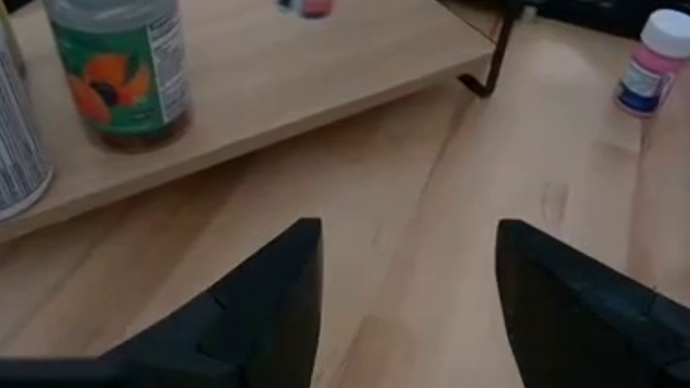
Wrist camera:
[request] If this photo were flipped top to bottom, which half would the small pink bottle @ <672, 33> appear in, left or right?
1) left 2) right
[reply] 2)
[request] Suppose a camera move to centre the small pink bottle @ <672, 33> is too large. Which side of centre will the small pink bottle @ <672, 33> end up on, left or right?
1) left 2) right
[reply] 1)
